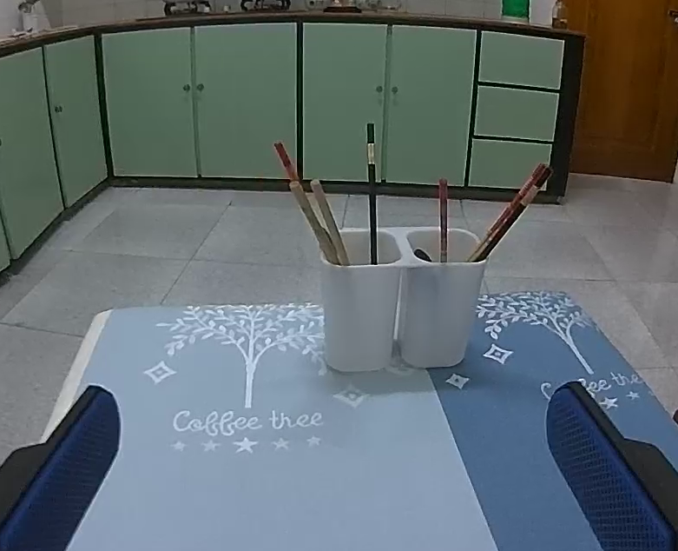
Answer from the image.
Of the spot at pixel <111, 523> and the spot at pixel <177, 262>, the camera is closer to the spot at pixel <111, 523>.
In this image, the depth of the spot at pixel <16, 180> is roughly 1.61 meters.
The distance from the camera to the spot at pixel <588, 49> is 2.40 meters.
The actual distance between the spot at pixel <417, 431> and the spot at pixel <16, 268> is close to 1.75 meters.
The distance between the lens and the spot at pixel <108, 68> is 2.12 meters.
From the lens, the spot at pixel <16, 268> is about 1.68 meters away.
